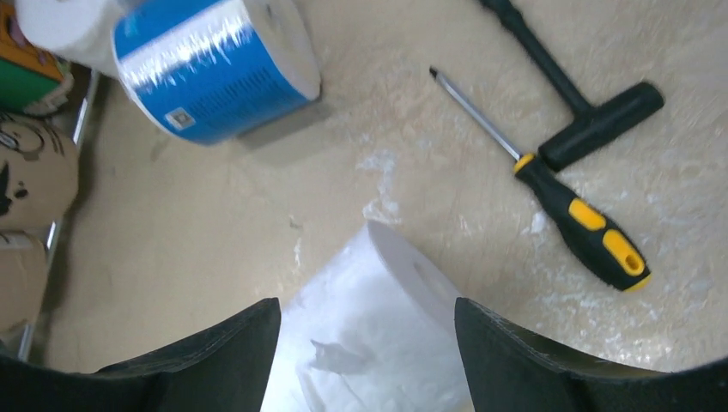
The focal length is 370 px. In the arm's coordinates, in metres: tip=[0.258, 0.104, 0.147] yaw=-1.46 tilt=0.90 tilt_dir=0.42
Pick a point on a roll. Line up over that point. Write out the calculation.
Roll: at (215, 62)
Spot straight below the gripper: (388, 294)
Error right in the picture ≈ -0.112 m
Error up in the picture ≈ 0.137 m
Picture right, in the arm's axes = (cos(yaw), sin(yaw)) = (cos(-1.46), sin(-1.46)) = (0.111, -0.994)
Picture up, in the arm's axes = (-sin(yaw), cos(yaw)) = (0.994, 0.111)
Move = error right * picture right + error up * picture up = -0.112 * (0.111, -0.994) + 0.137 * (0.994, 0.111) = (0.124, 0.127) m
Target = tip + move = (0.258, 0.104) + (0.124, 0.127) = (0.382, 0.231) m
Length of the move = sqrt(0.124^2 + 0.127^2) = 0.177 m
Already lined up (within 0.02 m)? 0.177 >= 0.02, so no
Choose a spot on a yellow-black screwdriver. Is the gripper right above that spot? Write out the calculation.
Yellow-black screwdriver: at (600, 245)
Spot straight below the gripper: (388, 294)
Error right in the picture ≈ 0.105 m
Error up in the picture ≈ 0.022 m
Picture right, in the arm's axes = (cos(yaw), sin(yaw)) = (cos(-1.46), sin(-1.46)) = (0.111, -0.994)
Picture up, in the arm's axes = (-sin(yaw), cos(yaw)) = (0.994, 0.111)
Move = error right * picture right + error up * picture up = 0.105 * (0.111, -0.994) + 0.022 * (0.994, 0.111) = (0.034, -0.102) m
Target = tip + move = (0.258, 0.104) + (0.034, -0.102) = (0.292, 0.002) m
Length of the move = sqrt(0.034^2 + (-0.102)^2) = 0.108 m
Lined up (within 0.02 m)? 0.108 >= 0.02, so no
